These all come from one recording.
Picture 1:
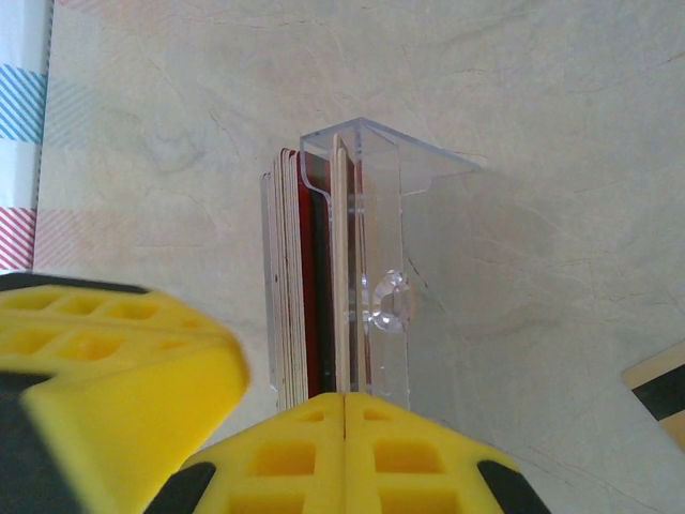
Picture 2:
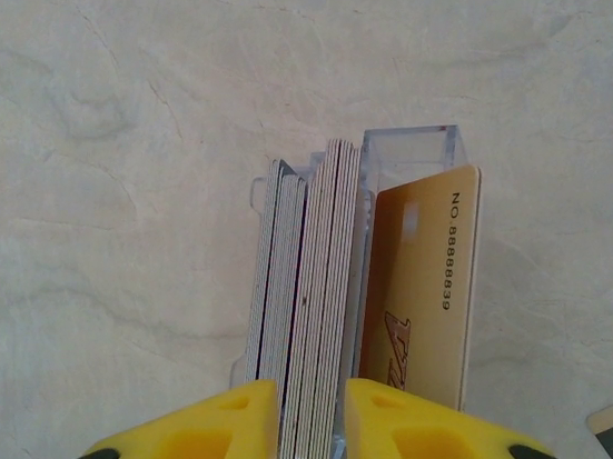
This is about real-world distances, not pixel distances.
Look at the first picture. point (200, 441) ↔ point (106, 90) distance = 41.9cm.
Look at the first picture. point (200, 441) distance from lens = 9.1cm.
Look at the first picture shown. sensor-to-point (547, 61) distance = 17.0cm.
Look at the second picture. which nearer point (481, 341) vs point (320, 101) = Point (481, 341).
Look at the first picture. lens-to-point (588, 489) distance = 16.8cm.
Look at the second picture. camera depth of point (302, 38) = 23.7cm.
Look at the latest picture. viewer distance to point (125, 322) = 27.0cm.
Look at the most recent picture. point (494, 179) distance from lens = 19.0cm.
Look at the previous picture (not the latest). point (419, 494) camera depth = 5.8cm.
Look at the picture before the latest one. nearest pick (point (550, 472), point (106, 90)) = Point (550, 472).
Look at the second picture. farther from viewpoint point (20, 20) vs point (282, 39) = Point (20, 20).
